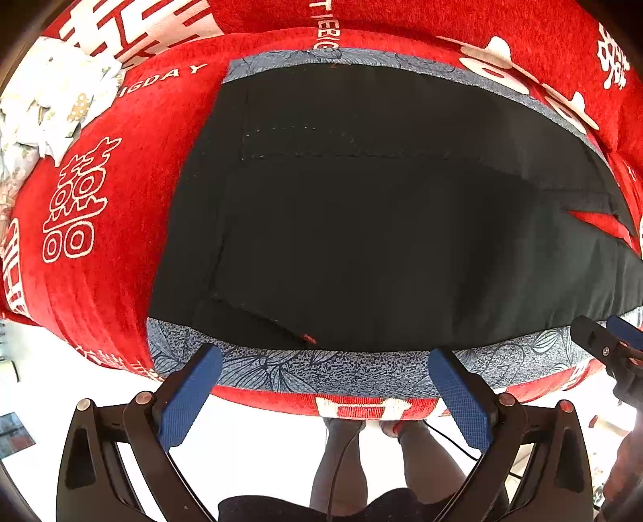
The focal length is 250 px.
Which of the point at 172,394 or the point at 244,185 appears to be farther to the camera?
the point at 244,185

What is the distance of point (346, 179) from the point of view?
18.0 centimetres

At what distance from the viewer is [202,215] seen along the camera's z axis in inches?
7.33

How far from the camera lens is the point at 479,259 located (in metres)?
0.16

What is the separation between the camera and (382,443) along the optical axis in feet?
2.14

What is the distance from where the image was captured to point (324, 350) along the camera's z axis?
16.5cm

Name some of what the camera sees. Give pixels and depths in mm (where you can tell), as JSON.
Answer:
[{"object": "crumpled white floral cloth", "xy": [52, 100]}, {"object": "red cover", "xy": [100, 281]}, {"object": "grey-blue leaf-patterned cloth", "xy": [321, 371], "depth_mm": 160}]

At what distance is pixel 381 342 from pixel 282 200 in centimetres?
12.7

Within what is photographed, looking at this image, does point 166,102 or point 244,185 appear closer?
point 244,185

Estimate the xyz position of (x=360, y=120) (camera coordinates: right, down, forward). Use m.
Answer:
(0.035, -0.135, 0.189)

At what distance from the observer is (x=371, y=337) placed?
16.5 cm

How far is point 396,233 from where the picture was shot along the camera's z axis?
0.560 ft

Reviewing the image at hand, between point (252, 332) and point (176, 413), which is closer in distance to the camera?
point (176, 413)

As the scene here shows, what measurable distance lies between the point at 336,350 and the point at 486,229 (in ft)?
0.50

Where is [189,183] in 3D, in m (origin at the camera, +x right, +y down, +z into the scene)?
(-0.125, -0.083, 0.198)

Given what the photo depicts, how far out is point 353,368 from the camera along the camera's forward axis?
159mm

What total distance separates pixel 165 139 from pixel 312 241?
24.3cm

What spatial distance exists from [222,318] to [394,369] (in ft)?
0.43
